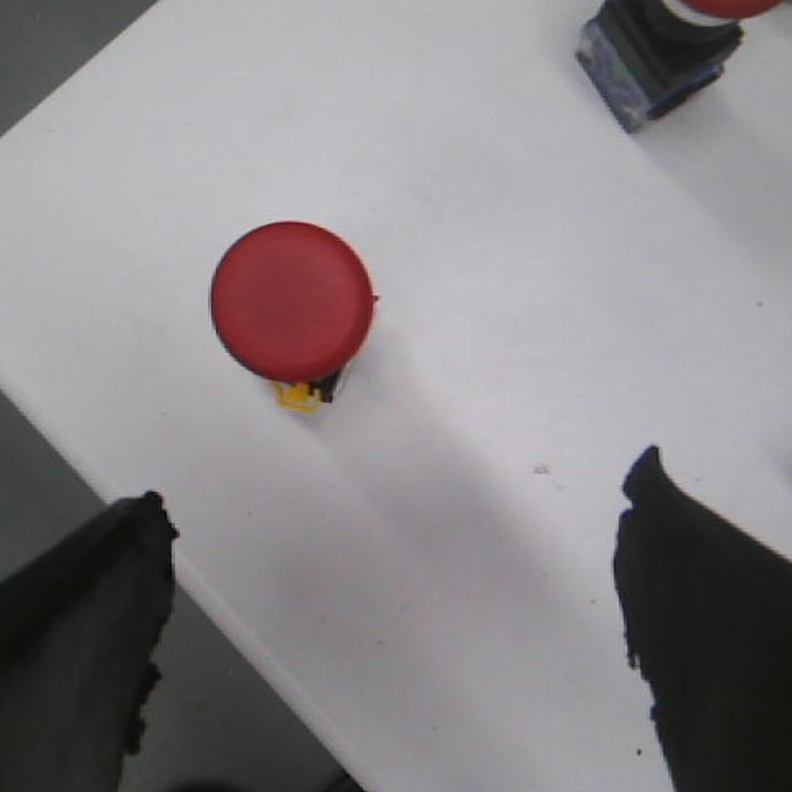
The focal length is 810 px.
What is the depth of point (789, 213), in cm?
26.9
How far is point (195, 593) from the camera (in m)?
0.253
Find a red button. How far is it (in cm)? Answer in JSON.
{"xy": [294, 297], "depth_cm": 18.7}
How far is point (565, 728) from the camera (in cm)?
25.1
